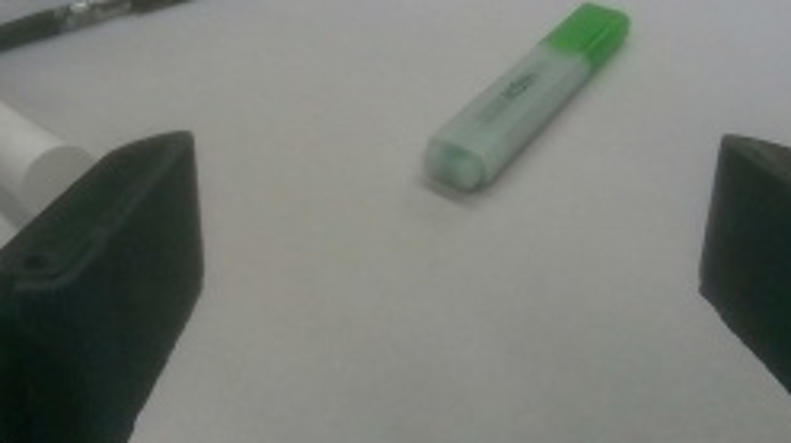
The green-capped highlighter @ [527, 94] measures 23mm across.
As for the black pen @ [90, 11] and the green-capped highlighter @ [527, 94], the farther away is the black pen.
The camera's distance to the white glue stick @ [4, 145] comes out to 234mm.
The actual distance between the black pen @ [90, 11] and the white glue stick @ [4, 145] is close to 129mm.
